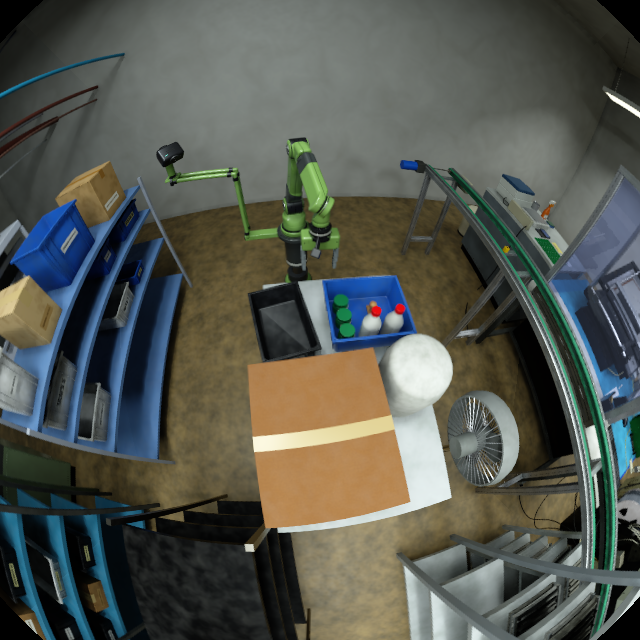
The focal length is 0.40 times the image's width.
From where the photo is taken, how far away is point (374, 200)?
2.930 meters

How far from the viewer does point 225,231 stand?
2.557 m

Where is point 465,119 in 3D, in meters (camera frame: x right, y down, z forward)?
(1.710, -2.356, 1.987)

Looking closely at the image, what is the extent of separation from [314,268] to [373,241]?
2.375 feet

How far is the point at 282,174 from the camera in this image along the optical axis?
2586 mm

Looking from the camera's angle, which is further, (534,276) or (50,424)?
(534,276)

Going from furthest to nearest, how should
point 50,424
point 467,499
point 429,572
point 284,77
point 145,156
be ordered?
point 145,156
point 284,77
point 467,499
point 429,572
point 50,424

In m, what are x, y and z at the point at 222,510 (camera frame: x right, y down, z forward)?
(-0.545, 1.066, 1.074)

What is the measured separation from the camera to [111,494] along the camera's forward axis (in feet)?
3.691

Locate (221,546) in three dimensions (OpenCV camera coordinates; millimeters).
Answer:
(-243, 559, 418)

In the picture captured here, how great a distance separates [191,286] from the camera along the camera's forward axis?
2128mm

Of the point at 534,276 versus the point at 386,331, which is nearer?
the point at 386,331

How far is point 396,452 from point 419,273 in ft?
6.653

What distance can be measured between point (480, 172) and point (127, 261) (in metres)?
4.149

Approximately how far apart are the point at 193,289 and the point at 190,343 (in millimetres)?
561

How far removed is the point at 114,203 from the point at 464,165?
3.707 metres

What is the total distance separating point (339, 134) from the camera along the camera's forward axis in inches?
87.67

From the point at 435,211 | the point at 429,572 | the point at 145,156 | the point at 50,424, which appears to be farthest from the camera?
the point at 435,211

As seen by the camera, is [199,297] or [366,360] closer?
[366,360]

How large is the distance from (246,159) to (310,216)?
99.4cm

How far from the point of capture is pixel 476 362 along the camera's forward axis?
5.896 ft

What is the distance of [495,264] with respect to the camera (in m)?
1.975

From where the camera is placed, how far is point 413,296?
83.79 inches
